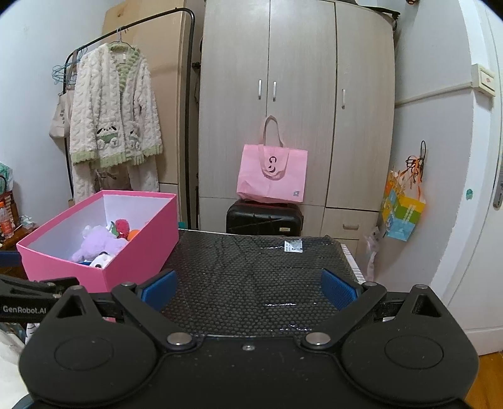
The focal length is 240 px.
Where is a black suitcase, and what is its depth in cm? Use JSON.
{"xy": [247, 216], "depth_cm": 106.8}
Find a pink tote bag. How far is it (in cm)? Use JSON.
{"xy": [271, 172], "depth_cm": 108.0}
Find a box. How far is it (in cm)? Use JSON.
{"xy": [56, 249], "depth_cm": 32.9}
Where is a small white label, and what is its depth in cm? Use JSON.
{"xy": [294, 246], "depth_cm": 51.1}
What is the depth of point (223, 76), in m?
1.031
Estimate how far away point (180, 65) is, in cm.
111.7
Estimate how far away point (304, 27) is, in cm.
87.9
